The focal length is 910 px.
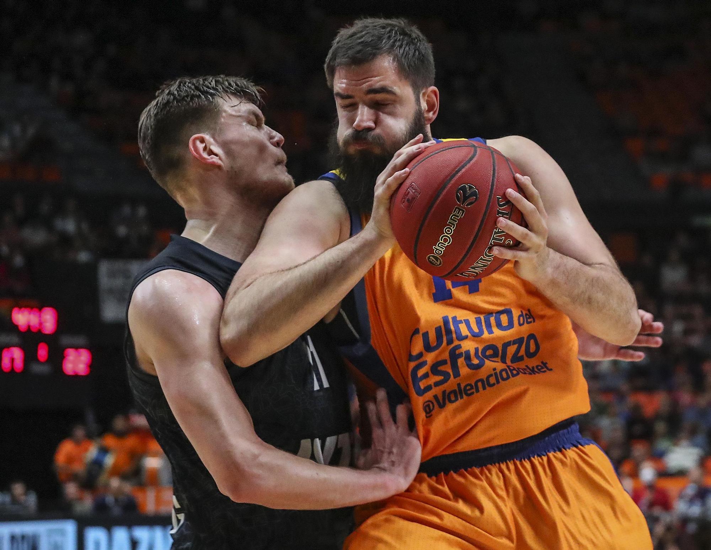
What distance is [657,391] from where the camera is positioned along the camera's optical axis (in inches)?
545

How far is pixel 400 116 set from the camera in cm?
305

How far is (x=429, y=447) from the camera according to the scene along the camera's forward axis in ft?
9.84

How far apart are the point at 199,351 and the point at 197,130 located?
0.90 m

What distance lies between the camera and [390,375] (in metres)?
3.13

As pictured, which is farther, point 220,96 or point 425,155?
point 220,96

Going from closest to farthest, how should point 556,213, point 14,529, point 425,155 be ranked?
1. point 425,155
2. point 556,213
3. point 14,529

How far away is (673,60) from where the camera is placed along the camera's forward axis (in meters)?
21.6

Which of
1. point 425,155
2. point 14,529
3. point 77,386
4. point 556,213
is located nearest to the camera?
point 425,155

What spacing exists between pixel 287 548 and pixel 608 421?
31.5ft

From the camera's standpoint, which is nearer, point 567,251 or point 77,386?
point 567,251

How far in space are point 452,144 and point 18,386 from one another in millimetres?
7802

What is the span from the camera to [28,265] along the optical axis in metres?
10.8

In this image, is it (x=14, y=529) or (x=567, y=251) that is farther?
(x=14, y=529)

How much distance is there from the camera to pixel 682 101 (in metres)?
20.6

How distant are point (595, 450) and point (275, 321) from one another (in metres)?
1.23

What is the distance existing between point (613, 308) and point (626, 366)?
12.0 m

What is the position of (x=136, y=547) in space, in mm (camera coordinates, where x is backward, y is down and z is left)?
(-7488, 2248, 1809)

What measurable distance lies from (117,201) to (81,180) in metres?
0.87

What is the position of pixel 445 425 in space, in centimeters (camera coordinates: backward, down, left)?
(-298, 49, -29)

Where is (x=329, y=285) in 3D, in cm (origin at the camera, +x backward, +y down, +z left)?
(-269, 3, 8)

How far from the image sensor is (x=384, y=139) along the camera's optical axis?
3.00 meters

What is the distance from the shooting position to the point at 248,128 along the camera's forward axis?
3.39 m
